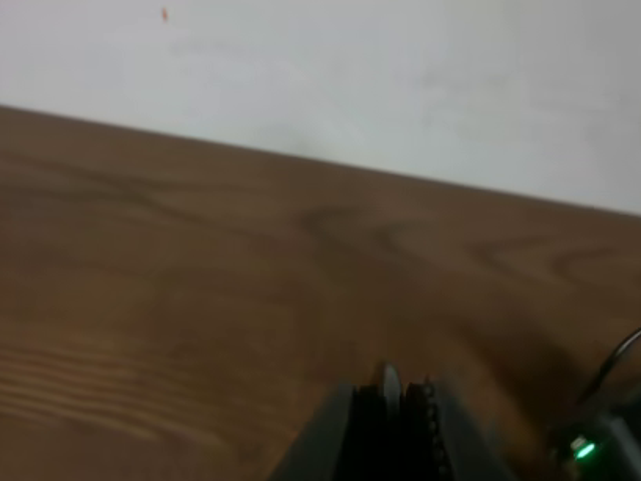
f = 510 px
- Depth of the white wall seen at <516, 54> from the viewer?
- 481 mm
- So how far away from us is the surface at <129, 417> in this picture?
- 450 mm
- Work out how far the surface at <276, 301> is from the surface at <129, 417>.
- 159 mm
